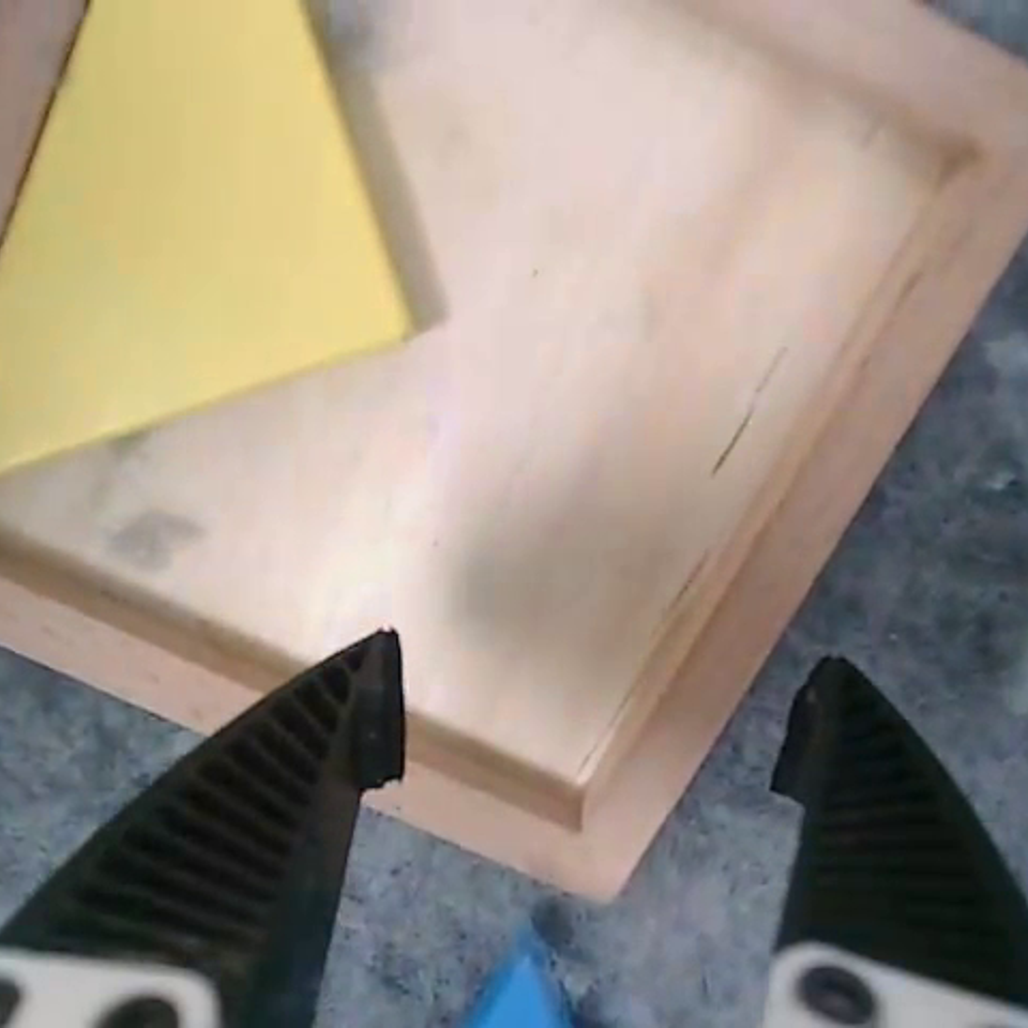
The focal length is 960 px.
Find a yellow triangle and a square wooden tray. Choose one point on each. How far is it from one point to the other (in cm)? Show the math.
Yellow triangle: pixel (174, 238), depth ≈ 12.0 cm
Square wooden tray: pixel (847, 493), depth ≈ 12.7 cm
Difference in the image plane ≈ 9.2 cm
Depth difference = 12.7 − 12.0 = 0.7 cm
Total distance = √(difference in the image plane² + depth difference²) = √(9.2² + 0.7²) = 9.2 cm
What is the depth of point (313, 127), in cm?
11.7
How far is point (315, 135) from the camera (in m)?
0.117
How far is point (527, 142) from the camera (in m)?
0.123
